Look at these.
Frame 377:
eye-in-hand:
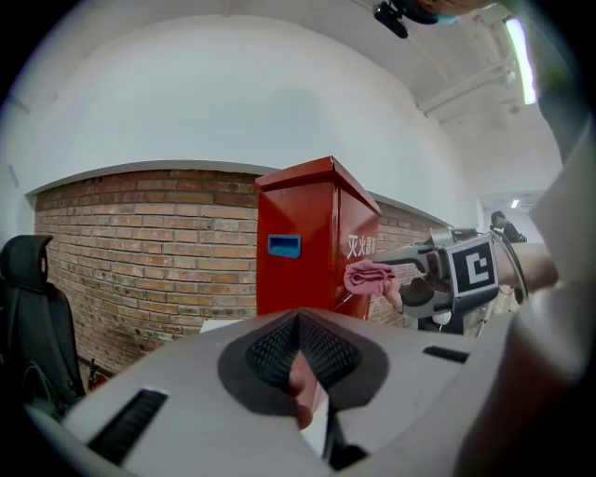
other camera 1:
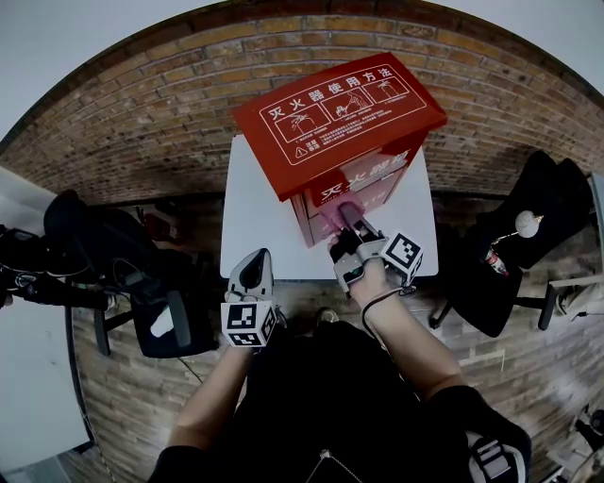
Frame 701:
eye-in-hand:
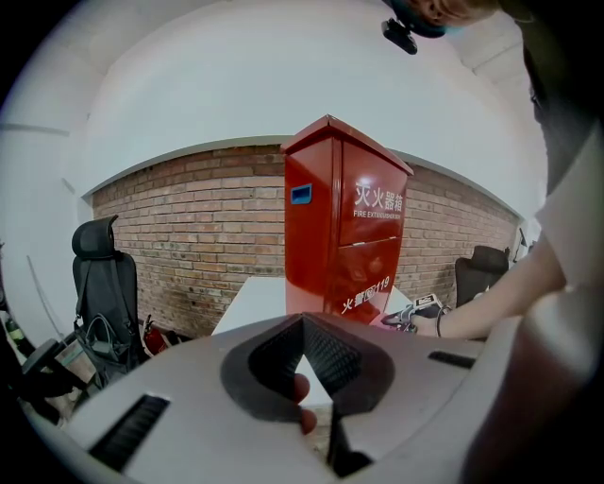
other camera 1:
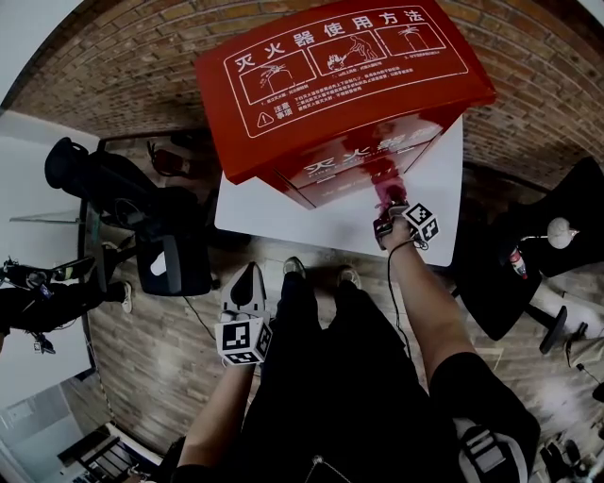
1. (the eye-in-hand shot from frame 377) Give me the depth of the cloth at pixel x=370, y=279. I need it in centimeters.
20.0 centimeters
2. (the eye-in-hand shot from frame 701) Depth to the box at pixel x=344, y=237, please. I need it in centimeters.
25.6 centimeters
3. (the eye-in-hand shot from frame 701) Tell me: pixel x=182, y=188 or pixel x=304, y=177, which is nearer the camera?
pixel x=304, y=177
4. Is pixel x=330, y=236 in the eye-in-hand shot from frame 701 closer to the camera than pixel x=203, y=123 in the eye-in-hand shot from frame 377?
yes
